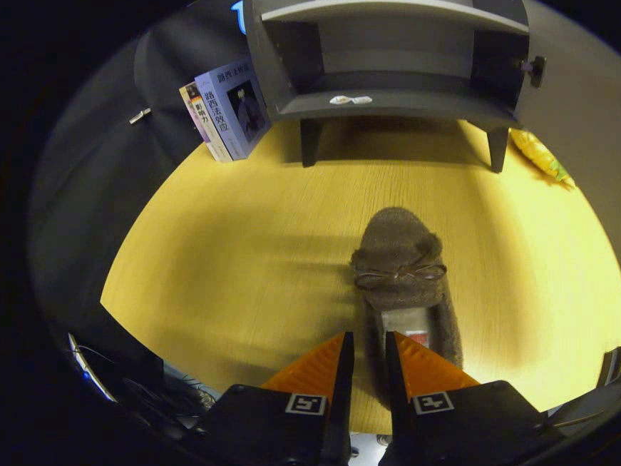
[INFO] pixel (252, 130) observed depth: 46 centimetres.
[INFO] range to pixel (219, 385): 22 centimetres.
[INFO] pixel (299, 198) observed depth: 36 centimetres.
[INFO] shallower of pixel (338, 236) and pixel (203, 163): Pixel (338, 236).
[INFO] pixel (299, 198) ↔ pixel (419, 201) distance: 18 centimetres.
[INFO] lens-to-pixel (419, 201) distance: 30 centimetres.
